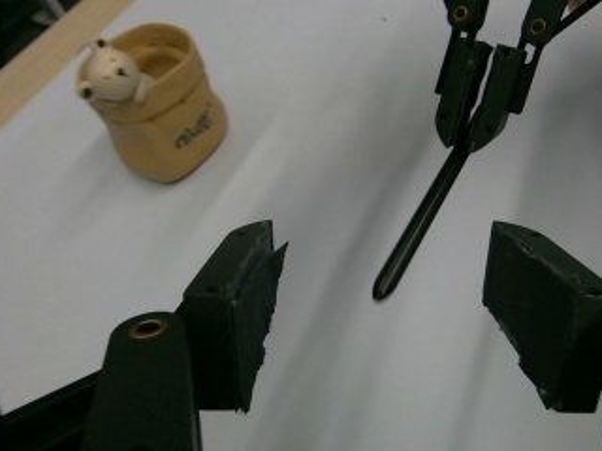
The tan cup has a width of seven centimetres.
In camera coordinates, the tan cup has a depth of twenty-six centimetres.
